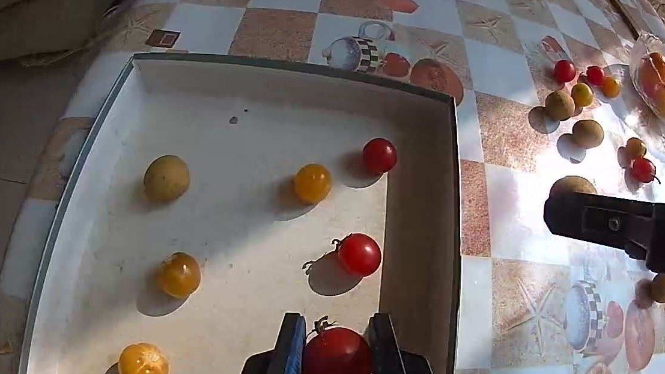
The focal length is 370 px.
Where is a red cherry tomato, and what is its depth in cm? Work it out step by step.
Pixel: (358, 253)
Opposite edges: (348, 235), (370, 274)
Size in pixels = sqrt((370 - 348)**2 + (274 - 235)**2) = 45 px
Physical size ~ 2.2 cm
Distance = focal length * physical size / size in pixels = 370 * 2.2 / 45 = 18.1 cm
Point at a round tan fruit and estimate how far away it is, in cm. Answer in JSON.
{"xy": [165, 177], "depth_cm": 18.0}
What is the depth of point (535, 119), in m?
0.255
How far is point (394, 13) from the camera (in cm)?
28.2
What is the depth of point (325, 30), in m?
0.266
